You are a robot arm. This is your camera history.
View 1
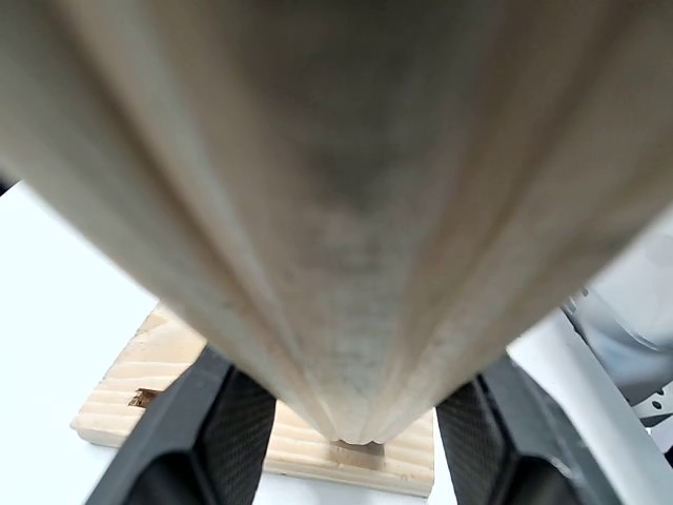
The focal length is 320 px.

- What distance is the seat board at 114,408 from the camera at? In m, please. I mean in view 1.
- 0.178 metres
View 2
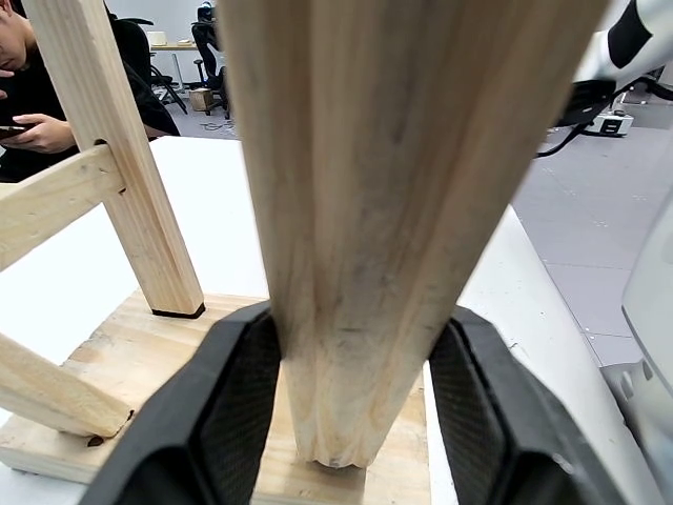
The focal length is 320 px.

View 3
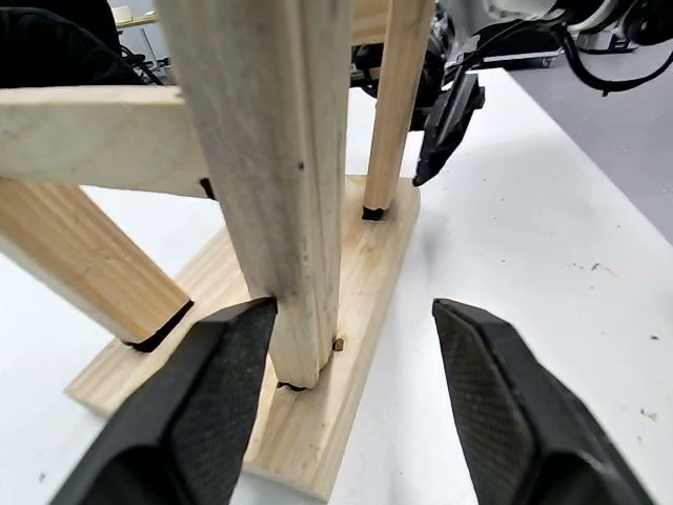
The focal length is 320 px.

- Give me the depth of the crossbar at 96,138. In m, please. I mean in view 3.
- 0.082 metres
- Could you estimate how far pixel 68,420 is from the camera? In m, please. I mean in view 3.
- 0.176 metres
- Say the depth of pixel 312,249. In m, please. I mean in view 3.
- 0.088 metres
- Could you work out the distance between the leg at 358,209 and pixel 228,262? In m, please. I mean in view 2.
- 0.306 metres
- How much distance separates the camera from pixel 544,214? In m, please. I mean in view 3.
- 0.260 metres
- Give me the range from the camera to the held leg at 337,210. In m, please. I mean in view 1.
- 0.041 metres
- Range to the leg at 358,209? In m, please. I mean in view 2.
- 0.055 metres
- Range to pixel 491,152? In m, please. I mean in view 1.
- 0.037 metres
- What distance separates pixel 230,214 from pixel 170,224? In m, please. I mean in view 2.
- 0.215 metres
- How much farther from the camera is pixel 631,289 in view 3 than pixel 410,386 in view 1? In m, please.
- 0.130 metres
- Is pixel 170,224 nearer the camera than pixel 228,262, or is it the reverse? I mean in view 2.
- pixel 170,224
